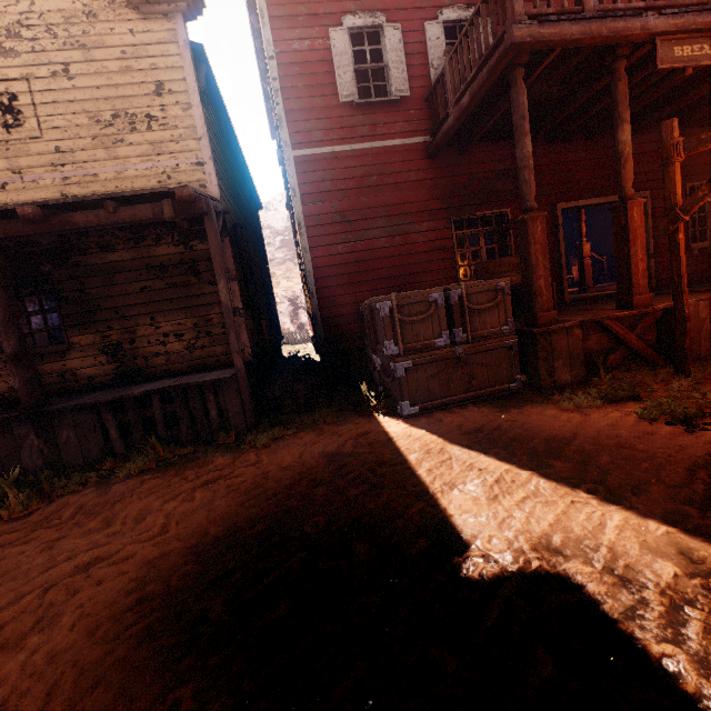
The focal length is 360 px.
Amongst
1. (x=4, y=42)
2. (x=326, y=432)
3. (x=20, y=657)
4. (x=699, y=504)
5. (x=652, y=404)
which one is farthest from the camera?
(x=4, y=42)

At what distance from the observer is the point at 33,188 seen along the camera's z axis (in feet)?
21.6

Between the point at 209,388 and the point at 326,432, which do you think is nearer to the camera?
the point at 326,432

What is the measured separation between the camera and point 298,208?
7.36 meters

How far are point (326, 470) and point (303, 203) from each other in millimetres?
5671

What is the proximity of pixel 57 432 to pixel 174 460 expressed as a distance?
6.38 ft

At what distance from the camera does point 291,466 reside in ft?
13.9

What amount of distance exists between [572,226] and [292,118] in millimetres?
19462

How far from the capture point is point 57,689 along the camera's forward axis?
186cm

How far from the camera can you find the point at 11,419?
5215mm

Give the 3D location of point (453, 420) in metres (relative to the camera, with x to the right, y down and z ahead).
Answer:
(1.34, 0.88, 4.84)

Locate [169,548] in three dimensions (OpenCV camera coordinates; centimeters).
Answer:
(-155, 160, 296)

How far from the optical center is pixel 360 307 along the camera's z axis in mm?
6977

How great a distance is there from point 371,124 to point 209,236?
4447 millimetres

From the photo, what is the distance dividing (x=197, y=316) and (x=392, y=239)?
4403 millimetres

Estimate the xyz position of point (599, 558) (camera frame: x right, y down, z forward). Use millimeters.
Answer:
(1462, 1215, 2131)

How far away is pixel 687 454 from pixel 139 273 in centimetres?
849

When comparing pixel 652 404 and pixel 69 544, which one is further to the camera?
pixel 652 404

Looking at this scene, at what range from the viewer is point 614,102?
17.5ft

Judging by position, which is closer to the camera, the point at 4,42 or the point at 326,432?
the point at 326,432

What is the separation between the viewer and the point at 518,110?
16.7 ft

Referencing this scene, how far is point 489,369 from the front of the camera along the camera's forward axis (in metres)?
5.50

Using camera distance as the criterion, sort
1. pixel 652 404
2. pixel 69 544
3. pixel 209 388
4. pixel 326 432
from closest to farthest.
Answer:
1. pixel 69 544
2. pixel 652 404
3. pixel 326 432
4. pixel 209 388
